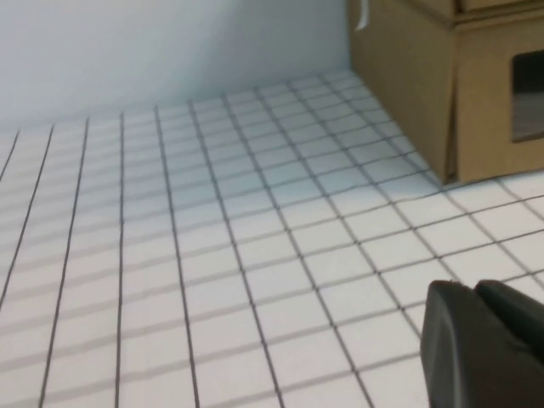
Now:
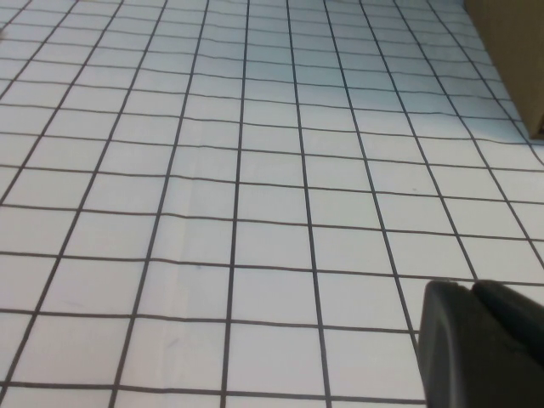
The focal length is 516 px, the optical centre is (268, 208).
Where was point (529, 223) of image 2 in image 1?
[462, 272]
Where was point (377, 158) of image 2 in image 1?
[311, 251]
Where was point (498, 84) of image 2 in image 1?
[401, 138]
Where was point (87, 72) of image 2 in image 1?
[23, 252]
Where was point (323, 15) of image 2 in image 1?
[231, 121]
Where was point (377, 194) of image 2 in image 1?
[320, 288]
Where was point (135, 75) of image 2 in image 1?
[69, 240]
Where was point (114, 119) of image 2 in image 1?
[57, 295]
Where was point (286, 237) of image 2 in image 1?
[246, 365]
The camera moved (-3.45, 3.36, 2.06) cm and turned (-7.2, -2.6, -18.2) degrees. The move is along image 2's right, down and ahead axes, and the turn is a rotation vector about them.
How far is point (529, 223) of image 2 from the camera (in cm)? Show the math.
Match in image 1: (462, 272)
Lens distortion: small
Without the rotation = (462, 272) rotated by (7.2, 2.6, 18.2) degrees = (466, 269)
Shift in x = 466 - 529 = -63 px
Pixels from centre = 466 - 268 = 198 px
Depth = (focal length * move right - pixels from centre * move ahead) / shift = (516 * (-3.45) - 198 * 2.06) / (-63) = (-1780.2 - 407.88) / (-63) = -2188.08 / (-63) = 34.7 cm
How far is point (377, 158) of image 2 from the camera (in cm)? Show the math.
Match in image 1: (311, 251)
Lens distortion: small
Without the rotation = (311, 251) rotated by (7.2, 2.6, 18.2) degrees = (329, 202)
Shift in x = 329 - 377 = -48 px
Pixels from centre = 329 - 268 = 61 px
Depth = (focal length * move right - pixels from centre * move ahead) / shift = (516 * (-3.45) - 61 * 2.06) / (-48) = (-1780.2 - 125.66) / (-48) = -1905.86 / (-48) = 39.7 cm
